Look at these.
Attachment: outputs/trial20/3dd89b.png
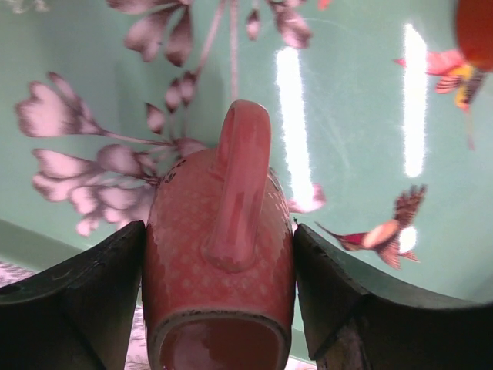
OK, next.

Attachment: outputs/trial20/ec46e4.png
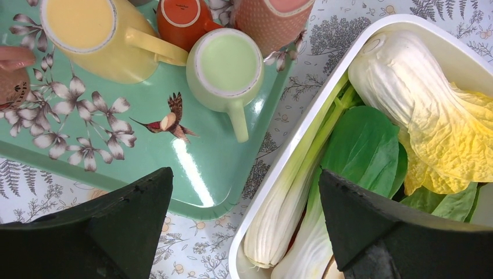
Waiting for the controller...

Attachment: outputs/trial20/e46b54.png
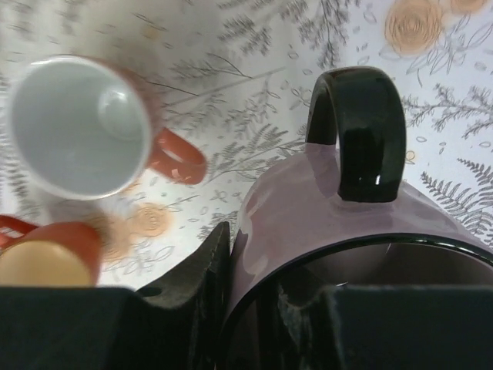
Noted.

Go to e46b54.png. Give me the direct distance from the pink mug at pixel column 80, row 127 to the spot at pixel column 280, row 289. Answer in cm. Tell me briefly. It's about 15.7 cm.
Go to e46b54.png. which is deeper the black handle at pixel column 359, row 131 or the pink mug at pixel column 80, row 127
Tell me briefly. The pink mug is further away.
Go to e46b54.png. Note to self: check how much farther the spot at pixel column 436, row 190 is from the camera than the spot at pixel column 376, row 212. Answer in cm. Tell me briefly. 18.2 cm behind.
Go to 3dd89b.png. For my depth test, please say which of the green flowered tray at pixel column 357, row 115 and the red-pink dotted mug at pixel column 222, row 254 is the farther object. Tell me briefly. The green flowered tray is farther.
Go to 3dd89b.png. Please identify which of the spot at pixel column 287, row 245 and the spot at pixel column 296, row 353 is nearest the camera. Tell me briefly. The spot at pixel column 287, row 245 is closer to the camera.
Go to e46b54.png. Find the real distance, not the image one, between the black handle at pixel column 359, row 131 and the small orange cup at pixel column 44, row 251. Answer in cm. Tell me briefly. Roughly 21.3 cm.
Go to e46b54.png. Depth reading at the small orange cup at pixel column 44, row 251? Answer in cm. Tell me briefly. I'd estimate 21.2 cm.
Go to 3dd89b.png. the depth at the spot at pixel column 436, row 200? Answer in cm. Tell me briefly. I'd say 20.8 cm.
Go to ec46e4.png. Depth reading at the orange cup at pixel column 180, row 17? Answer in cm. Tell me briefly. It's about 24.5 cm away.
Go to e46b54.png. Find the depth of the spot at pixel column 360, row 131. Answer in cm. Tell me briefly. About 8.1 cm.
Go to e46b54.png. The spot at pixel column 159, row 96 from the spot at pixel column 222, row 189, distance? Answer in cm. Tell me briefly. The distance is about 8.2 cm.
